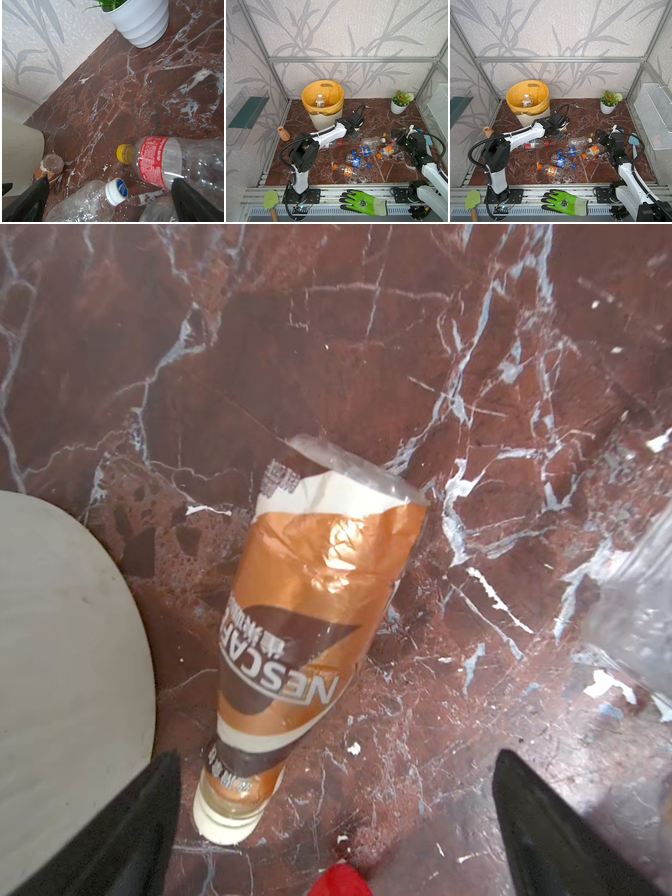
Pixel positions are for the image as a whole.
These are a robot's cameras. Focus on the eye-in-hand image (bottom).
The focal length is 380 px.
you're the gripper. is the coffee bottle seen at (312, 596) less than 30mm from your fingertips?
No
